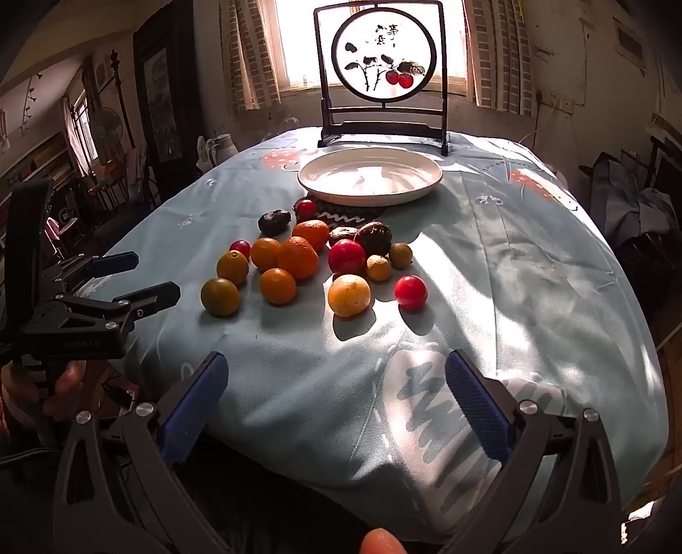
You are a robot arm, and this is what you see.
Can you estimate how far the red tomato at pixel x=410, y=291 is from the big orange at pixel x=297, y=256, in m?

0.115 m.

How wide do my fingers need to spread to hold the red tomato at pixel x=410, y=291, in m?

0.030 m.

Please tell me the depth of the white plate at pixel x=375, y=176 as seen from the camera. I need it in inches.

18.3 in.

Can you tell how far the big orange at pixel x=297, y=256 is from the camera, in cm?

26.1 cm.

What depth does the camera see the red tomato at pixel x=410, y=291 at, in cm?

22.7 cm.

